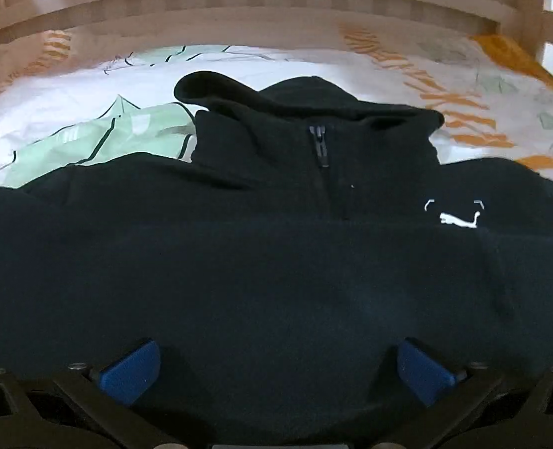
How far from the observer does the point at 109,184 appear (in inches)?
8.84

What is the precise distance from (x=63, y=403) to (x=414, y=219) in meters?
0.196

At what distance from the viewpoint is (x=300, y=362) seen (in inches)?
4.99

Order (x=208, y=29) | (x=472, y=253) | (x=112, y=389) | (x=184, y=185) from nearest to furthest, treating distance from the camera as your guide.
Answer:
1. (x=112, y=389)
2. (x=472, y=253)
3. (x=184, y=185)
4. (x=208, y=29)

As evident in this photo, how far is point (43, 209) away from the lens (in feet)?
0.628

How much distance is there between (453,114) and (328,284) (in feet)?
1.172

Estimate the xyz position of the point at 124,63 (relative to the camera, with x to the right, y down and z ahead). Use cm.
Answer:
(-29.9, -32.5, 64.3)

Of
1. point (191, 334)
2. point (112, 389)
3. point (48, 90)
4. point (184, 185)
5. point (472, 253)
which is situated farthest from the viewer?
point (48, 90)

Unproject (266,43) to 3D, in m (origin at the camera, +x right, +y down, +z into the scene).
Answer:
(-0.021, -0.390, 0.728)

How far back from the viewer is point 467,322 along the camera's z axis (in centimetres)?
13.5

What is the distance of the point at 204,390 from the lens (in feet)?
0.389

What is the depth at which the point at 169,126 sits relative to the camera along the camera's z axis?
1.162 feet

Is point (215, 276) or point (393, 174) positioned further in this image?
point (393, 174)

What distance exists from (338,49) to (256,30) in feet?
0.722

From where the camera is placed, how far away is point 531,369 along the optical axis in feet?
0.382

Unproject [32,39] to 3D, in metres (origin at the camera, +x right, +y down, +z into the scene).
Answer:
(-0.717, -0.572, 0.821)

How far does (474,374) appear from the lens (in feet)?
0.271

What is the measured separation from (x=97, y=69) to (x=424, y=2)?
925 millimetres

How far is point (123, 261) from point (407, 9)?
112.9 centimetres

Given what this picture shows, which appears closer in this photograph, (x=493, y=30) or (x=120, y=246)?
(x=120, y=246)

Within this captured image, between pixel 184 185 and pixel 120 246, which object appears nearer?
pixel 120 246

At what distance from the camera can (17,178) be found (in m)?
0.277

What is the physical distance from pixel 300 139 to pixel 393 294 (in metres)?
0.139
